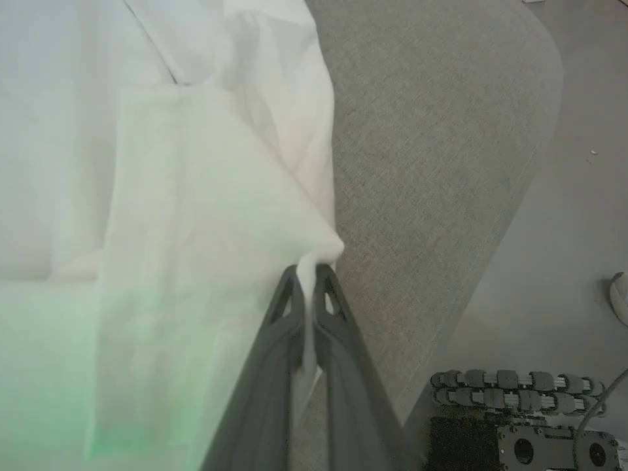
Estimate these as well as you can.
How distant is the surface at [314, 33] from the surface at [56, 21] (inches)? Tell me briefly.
Roughly 5 in in a straight line.

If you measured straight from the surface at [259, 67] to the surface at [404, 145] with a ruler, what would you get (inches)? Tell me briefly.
It comes to 4 in.

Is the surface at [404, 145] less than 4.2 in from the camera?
No.

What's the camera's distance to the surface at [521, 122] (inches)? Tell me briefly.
9 in from the camera.

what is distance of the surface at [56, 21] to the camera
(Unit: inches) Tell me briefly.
It's about 6 in away.

